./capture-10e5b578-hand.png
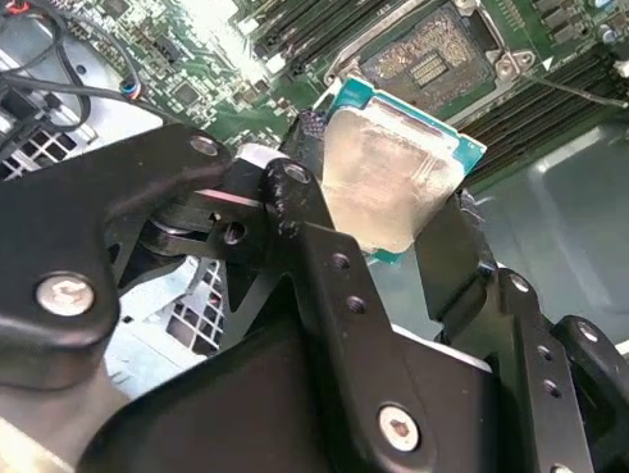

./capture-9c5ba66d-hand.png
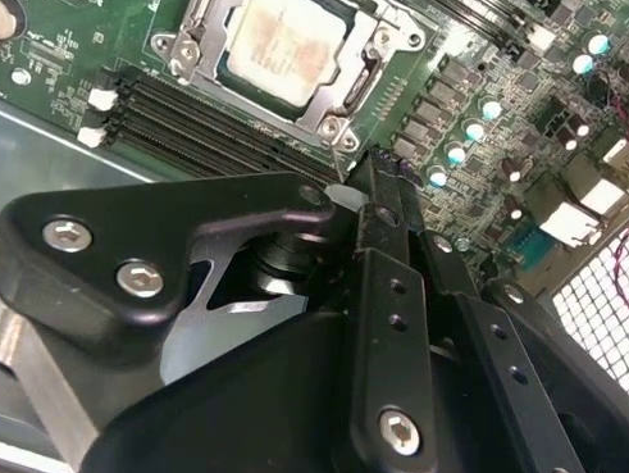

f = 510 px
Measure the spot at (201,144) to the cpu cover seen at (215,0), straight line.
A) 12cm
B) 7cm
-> B
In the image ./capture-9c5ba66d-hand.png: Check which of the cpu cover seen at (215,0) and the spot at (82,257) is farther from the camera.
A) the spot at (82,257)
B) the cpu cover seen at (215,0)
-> B
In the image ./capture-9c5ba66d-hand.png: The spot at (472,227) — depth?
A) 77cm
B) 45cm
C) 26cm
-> C
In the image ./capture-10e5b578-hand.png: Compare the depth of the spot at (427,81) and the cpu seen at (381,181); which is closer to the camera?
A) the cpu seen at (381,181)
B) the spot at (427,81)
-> A
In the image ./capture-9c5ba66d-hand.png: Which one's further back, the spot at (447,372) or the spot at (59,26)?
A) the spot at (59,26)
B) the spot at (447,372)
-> A
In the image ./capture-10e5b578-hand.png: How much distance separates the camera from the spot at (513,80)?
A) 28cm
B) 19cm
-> A
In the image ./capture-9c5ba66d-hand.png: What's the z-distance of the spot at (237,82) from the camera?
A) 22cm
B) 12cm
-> A
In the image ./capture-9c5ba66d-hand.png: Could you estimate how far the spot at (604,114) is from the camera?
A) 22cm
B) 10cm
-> A
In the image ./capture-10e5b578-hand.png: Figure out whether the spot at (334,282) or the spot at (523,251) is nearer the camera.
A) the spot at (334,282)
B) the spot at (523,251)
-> A
